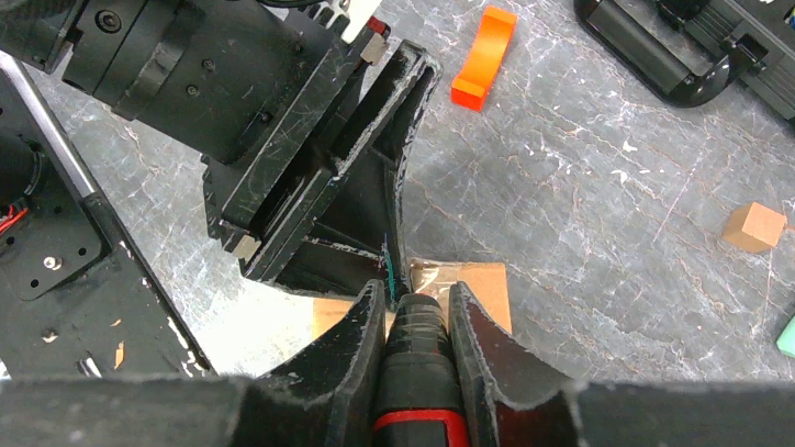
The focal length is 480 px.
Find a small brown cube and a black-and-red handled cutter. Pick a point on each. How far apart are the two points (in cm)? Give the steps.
Small brown cube: pixel (754, 225), depth ≈ 33.0 cm
Black-and-red handled cutter: pixel (417, 413), depth ≈ 9.8 cm
Difference in the image plane ≈ 23.7 cm
Depth difference = 33.0 - 9.8 = 23.2 cm
Distance = sqrt(difference in the image plane^2 + depth difference^2) = sqrt(23.7^2 + 23.2^2) = 33.2 cm
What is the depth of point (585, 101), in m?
0.377
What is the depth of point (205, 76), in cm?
14.6
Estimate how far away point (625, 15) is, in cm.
36.1
